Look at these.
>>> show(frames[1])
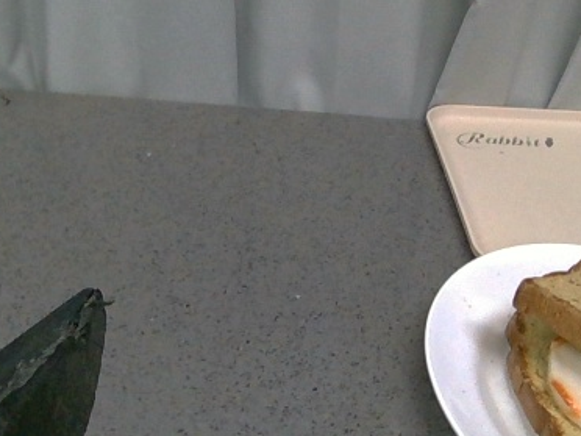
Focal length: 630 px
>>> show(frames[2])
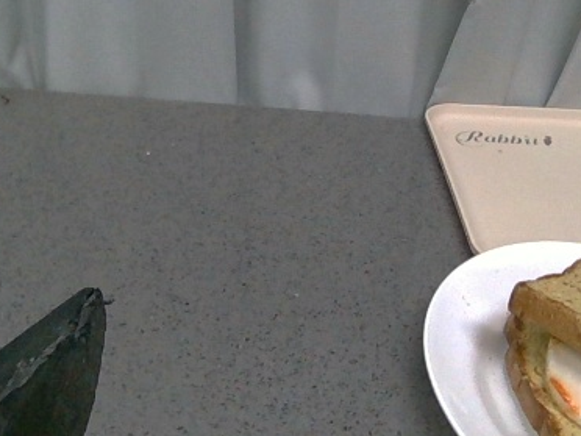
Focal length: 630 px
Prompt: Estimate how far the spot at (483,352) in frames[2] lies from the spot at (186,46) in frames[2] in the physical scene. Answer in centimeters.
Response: My estimate is 43.2 centimeters.

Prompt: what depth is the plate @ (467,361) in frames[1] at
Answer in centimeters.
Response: 36.3 centimeters, roughly.

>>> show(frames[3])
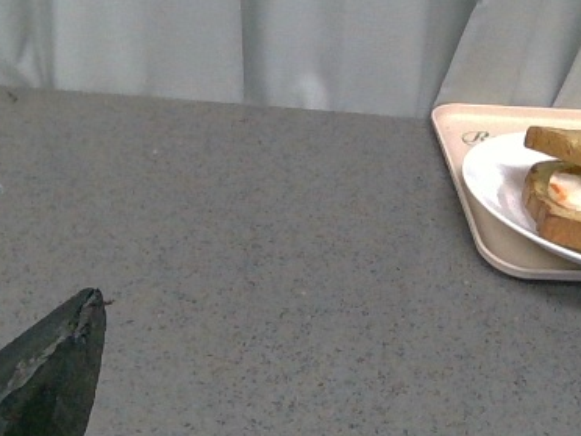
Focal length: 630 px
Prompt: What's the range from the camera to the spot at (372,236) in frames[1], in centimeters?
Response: Depth: 49.4 centimeters.

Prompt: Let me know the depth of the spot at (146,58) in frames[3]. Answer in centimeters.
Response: The depth is 65.6 centimeters.

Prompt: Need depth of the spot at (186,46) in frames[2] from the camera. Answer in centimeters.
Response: The spot at (186,46) in frames[2] sits about 64.1 centimeters away.

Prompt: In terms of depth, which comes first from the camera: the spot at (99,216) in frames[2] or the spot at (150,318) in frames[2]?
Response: The spot at (150,318) in frames[2] is closer to the camera.

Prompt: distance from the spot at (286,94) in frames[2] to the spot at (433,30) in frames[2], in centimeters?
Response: roughly 16.6 centimeters

